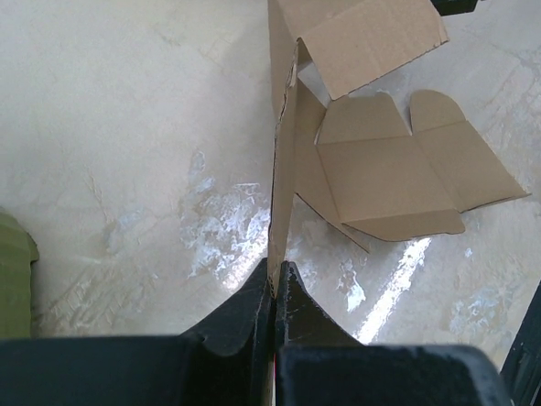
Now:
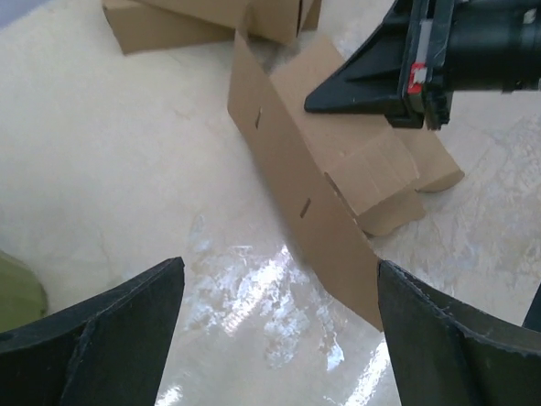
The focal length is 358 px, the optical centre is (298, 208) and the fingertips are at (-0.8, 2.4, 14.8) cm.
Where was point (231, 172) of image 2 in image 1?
[231, 103]
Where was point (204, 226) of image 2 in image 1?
[205, 164]
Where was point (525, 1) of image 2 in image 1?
out of view
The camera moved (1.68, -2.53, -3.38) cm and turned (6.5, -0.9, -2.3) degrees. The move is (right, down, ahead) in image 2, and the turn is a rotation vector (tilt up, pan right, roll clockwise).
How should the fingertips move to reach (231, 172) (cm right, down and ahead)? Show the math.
In image 1: (231, 103)
Lens distortion: small
Without the rotation = (231, 103) rotated by (-6.5, 0.9, 2.3) degrees = (242, 144)
Shift in y = 144 - 172 = -28 px
Pixels from centre = 144 - 208 = -64 px
Depth = (focal length × move down - pixels from centre × move ahead) / shift = (358 × (-2.53) - (-64) × (-3.38)) / (-28) = (-905.74 - 216.32) / (-28) = -1122.06 / (-28) = 40.1 cm
Right of the camera = (x - centre x) × depth / focal length = (231 - 298) × 40.1 / 358 = -7.5 cm
Down from the camera = (y - centre y) × depth / focal length = (172 - 208) × 40.1 / 358 = -4.0 cm
From the fingertips = (right, down, depth) - fingertips = (-7.5, -4.0, 40.1) - (-0.8, 2.4, 14.8) = (-6.7, -6.4, 25.3) cm
Would the fingertips close on that exact spot? no
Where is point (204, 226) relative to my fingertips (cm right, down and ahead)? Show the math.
In image 1: (205, 164)
Lens distortion: small
Without the rotation = (205, 164) rotated by (-6.5, 0.9, 2.3) degrees = (213, 201)
Shift in y = 201 - 226 = -25 px
Pixels from centre = 201 - 208 = -7 px
Depth = (focal length × move down - pixels from centre × move ahead) / shift = (358 × (-2.53) - (-7) × (-3.38)) / (-25) = (-905.74 - 23.66) / (-25) = -929.4 / (-25) = 37.2 cm
Right of the camera = (x - centre x) × depth / focal length = (204 - 298) × 37.2 / 358 = -9.8 cm
Down from the camera = (y - centre y) × depth / focal length = (226 - 208) × 37.2 / 358 = 1.9 cm
From the fingertips = (right, down, depth) - fingertips = (-9.8, 1.9, 37.2) - (-0.8, 2.4, 14.8) = (-9.0, -0.5, 22.4) cm
Would the fingertips close on that exact spot? no
